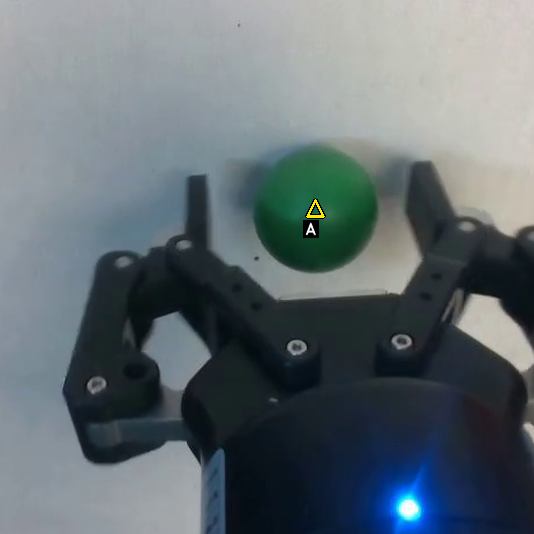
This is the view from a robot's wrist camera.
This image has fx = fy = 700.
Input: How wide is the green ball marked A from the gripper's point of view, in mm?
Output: 42
